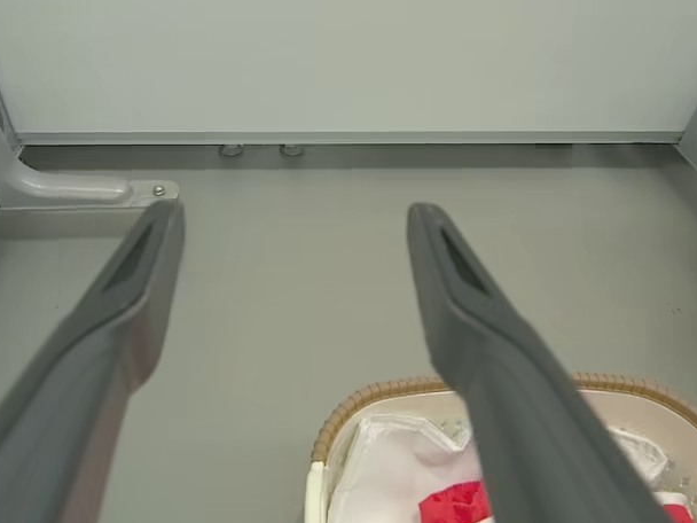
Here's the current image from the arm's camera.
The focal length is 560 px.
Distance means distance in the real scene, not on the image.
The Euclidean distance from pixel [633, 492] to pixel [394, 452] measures 398 millimeters.
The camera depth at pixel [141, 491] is 493 millimeters.
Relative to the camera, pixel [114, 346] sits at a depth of 76 millimeters.
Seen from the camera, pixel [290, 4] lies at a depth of 598 millimeters.
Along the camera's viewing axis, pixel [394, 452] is 445 millimeters out.
